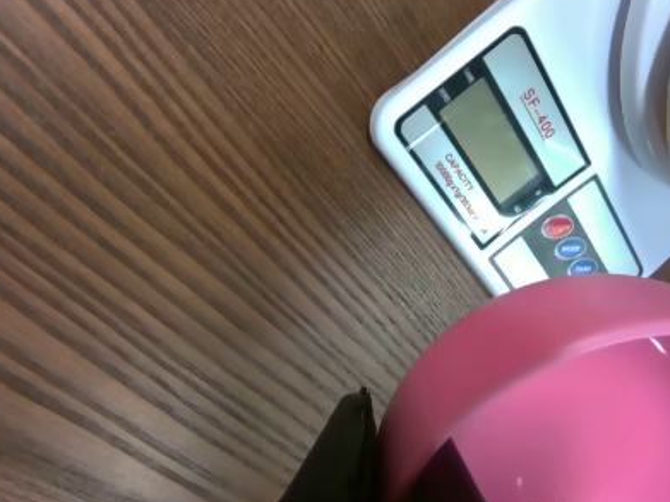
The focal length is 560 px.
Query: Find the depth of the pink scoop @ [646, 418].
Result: 9.1 cm, roughly.
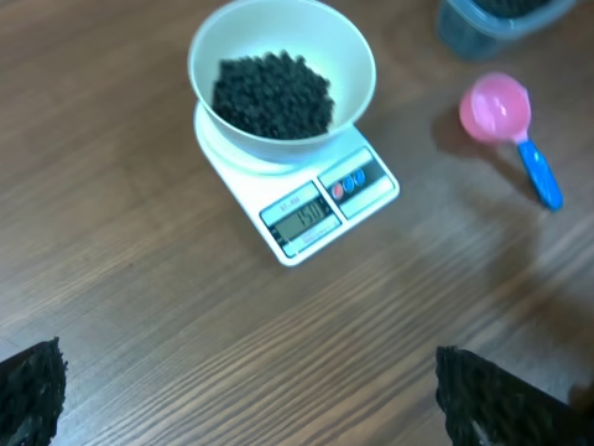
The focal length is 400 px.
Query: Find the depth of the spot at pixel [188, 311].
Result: 37.4 cm, roughly.
